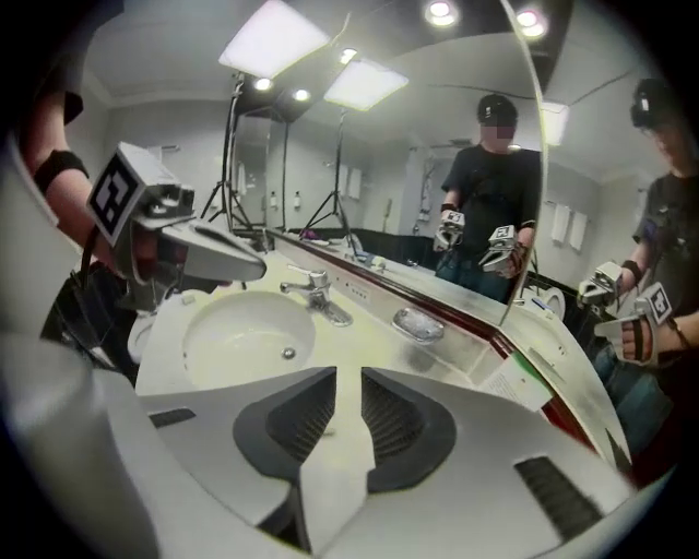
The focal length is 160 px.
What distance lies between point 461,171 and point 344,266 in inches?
31.97

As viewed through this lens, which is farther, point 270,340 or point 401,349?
point 270,340

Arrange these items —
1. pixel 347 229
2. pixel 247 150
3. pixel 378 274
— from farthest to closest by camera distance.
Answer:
pixel 247 150, pixel 347 229, pixel 378 274

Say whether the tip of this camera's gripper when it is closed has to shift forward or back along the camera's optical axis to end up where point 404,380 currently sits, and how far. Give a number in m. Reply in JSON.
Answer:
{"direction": "back", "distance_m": 0.023}

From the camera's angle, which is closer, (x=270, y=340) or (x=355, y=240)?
(x=270, y=340)

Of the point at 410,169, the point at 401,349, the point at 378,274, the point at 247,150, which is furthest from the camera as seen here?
the point at 410,169

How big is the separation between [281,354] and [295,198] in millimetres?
1530

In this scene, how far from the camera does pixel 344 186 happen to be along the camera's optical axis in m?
1.821

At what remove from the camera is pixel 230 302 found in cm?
48.8

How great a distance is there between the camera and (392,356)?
0.348 metres

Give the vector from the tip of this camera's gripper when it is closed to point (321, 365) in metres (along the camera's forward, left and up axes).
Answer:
(0.203, 0.055, -0.115)

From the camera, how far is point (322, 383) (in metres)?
0.090

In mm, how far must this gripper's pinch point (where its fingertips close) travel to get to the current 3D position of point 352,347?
277

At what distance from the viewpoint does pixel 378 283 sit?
1.449 feet

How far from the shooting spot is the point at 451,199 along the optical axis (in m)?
0.755

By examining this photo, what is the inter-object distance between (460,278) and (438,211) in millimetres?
1751

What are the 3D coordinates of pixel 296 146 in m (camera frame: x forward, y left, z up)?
(1.315, 0.553, 1.351)

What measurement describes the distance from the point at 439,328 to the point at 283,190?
173.1 centimetres

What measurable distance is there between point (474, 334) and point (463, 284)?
0.662 m

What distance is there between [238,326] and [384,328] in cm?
47.5

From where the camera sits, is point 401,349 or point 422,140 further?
point 422,140

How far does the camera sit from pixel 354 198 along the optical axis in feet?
6.452

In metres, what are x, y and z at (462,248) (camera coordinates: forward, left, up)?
(0.768, -0.586, 0.180)

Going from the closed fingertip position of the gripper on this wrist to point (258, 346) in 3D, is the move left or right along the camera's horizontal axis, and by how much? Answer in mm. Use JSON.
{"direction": "left", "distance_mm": 294}

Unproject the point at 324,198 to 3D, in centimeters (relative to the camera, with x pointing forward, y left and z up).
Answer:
(171.2, 30.5, 94.6)

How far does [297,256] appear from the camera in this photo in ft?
2.655

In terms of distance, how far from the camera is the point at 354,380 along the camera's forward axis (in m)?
0.283
